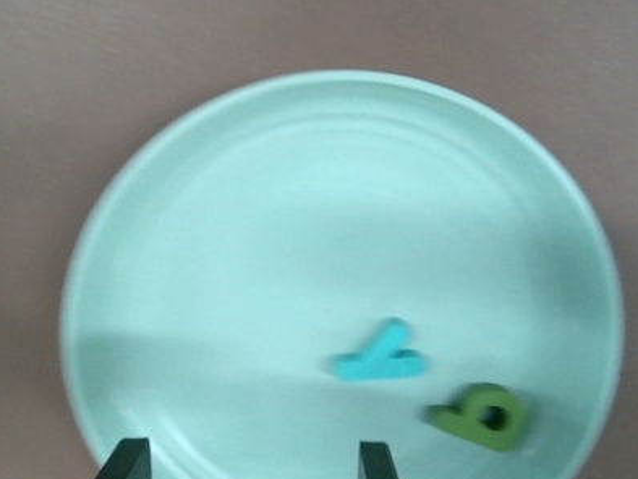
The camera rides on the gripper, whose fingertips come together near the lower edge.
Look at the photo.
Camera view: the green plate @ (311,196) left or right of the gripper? right
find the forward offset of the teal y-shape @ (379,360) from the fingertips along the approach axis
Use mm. 79
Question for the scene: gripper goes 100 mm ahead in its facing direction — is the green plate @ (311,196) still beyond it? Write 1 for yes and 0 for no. 0
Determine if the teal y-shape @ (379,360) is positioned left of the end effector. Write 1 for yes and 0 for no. 0
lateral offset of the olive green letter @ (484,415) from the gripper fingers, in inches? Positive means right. 3.4
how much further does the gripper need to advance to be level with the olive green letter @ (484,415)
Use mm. 81
